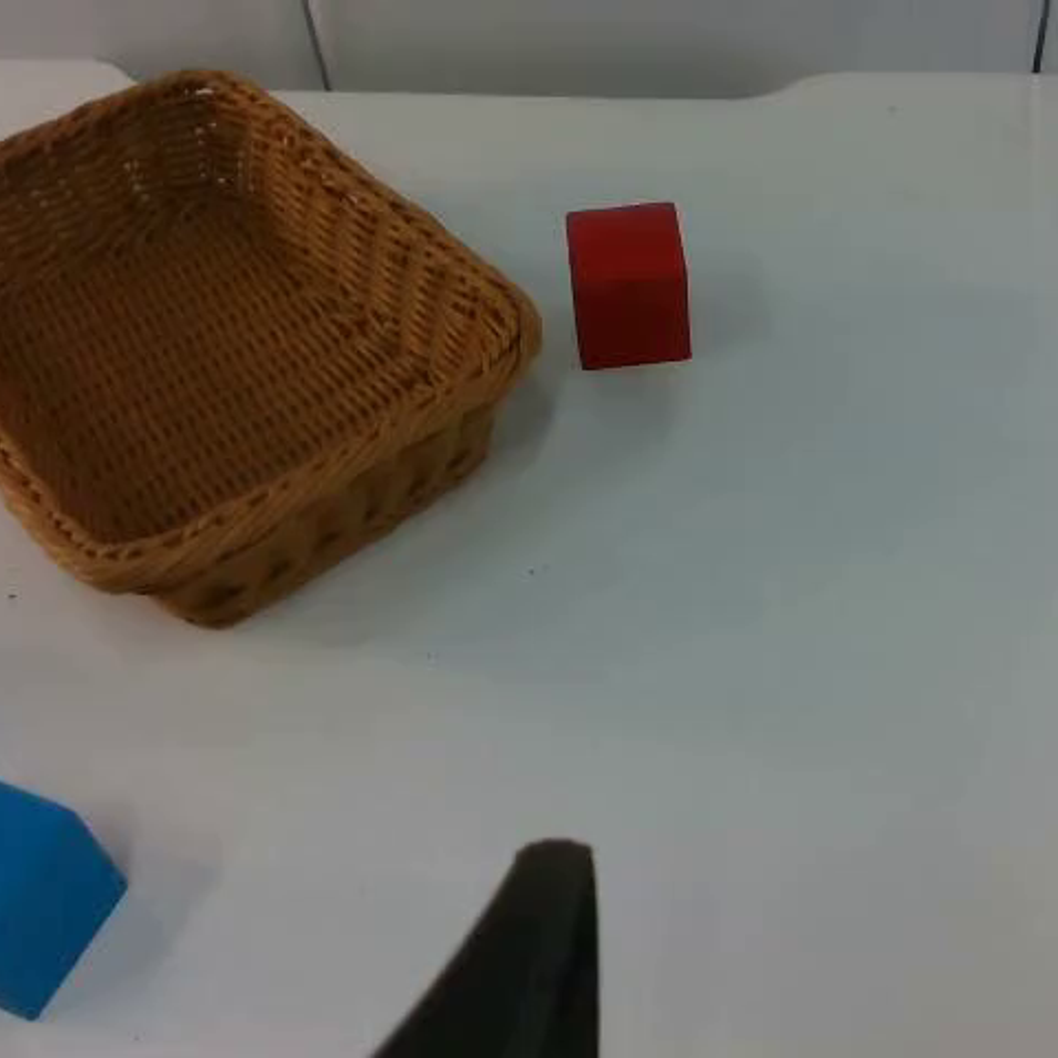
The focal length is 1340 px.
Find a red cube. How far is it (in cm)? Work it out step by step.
Location: (624, 285)
Edge pixels: (621, 205), (639, 365)
Apparent span = sqrt((639 - 621)**2 + (365 - 205)**2) = 161 px
True span ~ 6.8 cm
Depth = focal length * true span / apparent span = 1340 * 6.8 / 161 = 56.6 cm
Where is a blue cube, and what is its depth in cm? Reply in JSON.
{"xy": [20, 887], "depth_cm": 38.7}
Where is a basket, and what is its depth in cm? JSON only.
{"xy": [404, 223], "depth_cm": 55.2}
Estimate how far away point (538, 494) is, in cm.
53.8
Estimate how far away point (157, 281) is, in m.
0.629
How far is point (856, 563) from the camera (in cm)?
50.3
